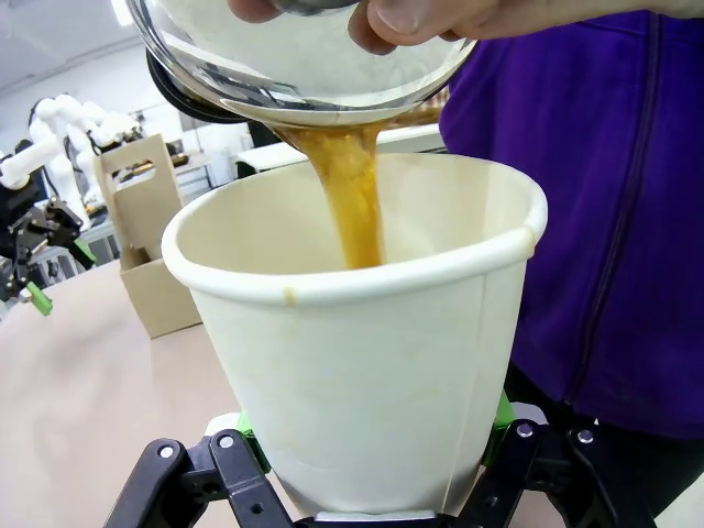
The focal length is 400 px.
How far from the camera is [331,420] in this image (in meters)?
0.079

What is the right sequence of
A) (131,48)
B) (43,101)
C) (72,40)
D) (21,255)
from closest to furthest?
1. (21,255)
2. (43,101)
3. (72,40)
4. (131,48)

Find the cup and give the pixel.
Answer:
(363, 364)

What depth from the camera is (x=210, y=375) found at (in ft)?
1.195

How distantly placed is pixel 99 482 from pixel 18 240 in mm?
272

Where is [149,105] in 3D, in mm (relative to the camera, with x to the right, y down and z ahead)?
(-3139, -2607, 5293)

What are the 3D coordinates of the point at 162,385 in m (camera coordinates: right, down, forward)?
(-0.188, 0.111, 0.357)

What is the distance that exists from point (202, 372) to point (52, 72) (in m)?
6.800

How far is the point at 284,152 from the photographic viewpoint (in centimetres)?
169.0

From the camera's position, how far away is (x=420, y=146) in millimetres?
1672

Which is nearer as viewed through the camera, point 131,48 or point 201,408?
point 201,408

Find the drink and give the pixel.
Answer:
[350, 202]

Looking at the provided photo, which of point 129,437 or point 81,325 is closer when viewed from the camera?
point 129,437

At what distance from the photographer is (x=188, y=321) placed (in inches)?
17.83

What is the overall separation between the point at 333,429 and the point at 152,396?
0.337m

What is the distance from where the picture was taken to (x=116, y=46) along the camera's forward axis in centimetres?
471.6

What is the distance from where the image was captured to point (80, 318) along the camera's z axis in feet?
1.723

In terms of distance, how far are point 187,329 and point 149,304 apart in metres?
0.056

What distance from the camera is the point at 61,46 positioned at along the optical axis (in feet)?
12.018
